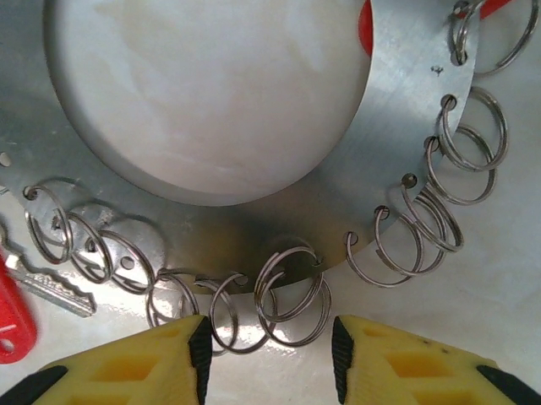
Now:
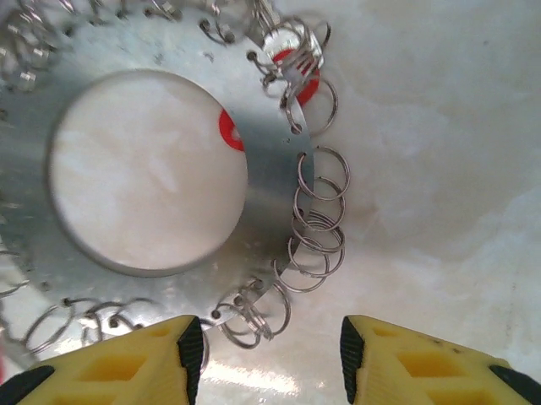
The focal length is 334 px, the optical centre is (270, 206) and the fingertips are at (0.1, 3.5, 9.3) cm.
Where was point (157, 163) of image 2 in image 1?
[298, 24]
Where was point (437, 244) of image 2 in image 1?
out of view
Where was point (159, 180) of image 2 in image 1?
[298, 51]
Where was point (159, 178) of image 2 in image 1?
[299, 47]
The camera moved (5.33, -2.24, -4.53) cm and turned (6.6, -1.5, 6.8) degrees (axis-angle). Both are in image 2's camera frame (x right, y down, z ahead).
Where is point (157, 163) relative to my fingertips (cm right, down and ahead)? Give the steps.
Same point in image 1: (298, 24)
Lens distortion: small
Corrected for the turn = (298, 24) rotated by (-6.6, 1.5, -6.8) degrees = (287, 68)
Disparity in x = 287 - 157 = 130 px
Pixels from centre = 287 - 270 = 17 px
Depth = (focal length * move right - pixels from centre * move ahead) / disparity = (334 * 5.33 - 17 * (-4.53)) / 130 = (1780.22 - (-77.01)) / 130 = 1857.23 / 130 = 14.3 cm
Right of the camera = (x - centre x) * depth / focal length = (157 - 270) * 14.3 / 334 = -4.8 cm
Down from the camera = (y - centre y) * depth / focal length = (163 - 206) * 14.3 / 334 = -1.8 cm
Offset = (right, down, depth) - fingertips = (-4.8, -1.8, 14.3) - (0.1, 3.5, 9.3) = (-4.9, -5.3, 5.0) cm
Between the fingers? no
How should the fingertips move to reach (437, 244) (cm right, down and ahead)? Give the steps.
Same point in image 1: out of view, so can't triangulate
Estimated depth ≈ 14.2 cm
Right of the camera = (x - centre x) * depth / focal length = (437 - 270) * 14.2 / 334 = 7.1 cm
Down from the camera = (y - centre y) * depth / focal length = (244 - 206) * 14.2 / 334 = 1.6 cm
Offset = (right, down, depth) - fingertips = (7.1, 1.6, 14.2) - (0.1, 3.5, 9.3) = (7.0, -1.9, 4.9) cm
Between the fingers? no
